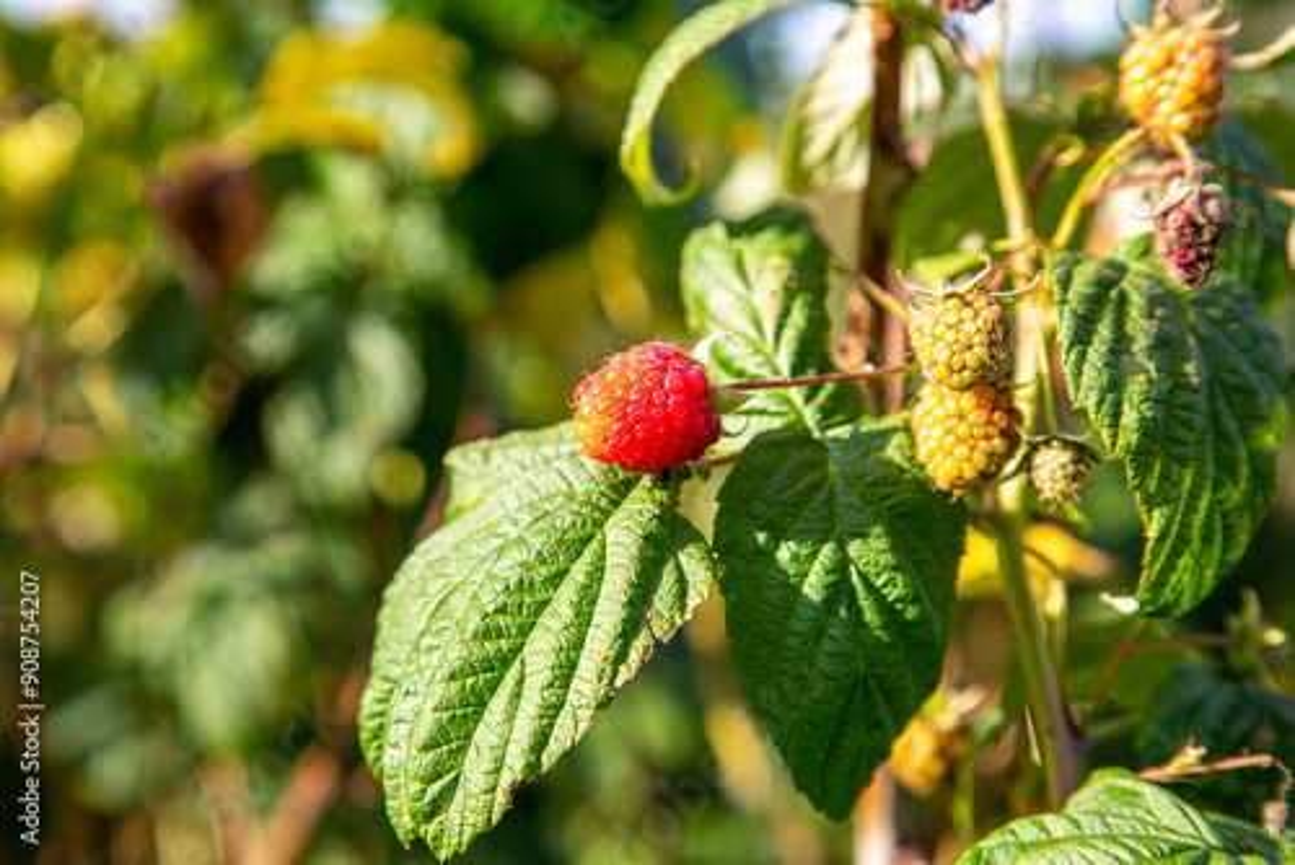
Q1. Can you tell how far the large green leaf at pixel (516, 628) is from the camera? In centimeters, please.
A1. 22.1 cm

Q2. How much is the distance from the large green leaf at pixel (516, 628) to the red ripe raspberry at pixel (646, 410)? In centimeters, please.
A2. 3.3 cm

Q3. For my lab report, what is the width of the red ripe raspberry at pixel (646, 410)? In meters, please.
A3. 0.018 m

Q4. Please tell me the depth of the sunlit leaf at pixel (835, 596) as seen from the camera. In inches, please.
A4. 8.8 in

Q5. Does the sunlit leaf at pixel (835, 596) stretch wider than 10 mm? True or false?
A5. True

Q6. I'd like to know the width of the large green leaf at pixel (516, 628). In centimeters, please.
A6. 3.2 cm

